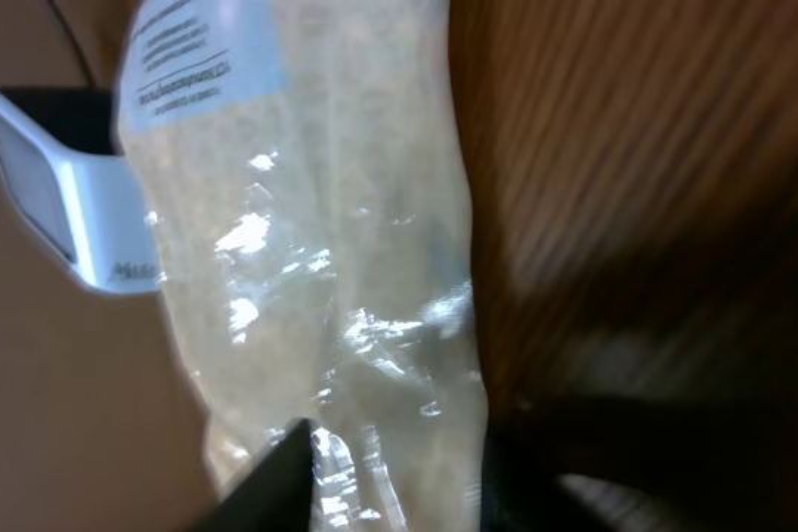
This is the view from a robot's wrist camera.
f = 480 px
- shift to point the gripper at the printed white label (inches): left 2.0 / up 2.7
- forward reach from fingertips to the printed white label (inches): 2.5
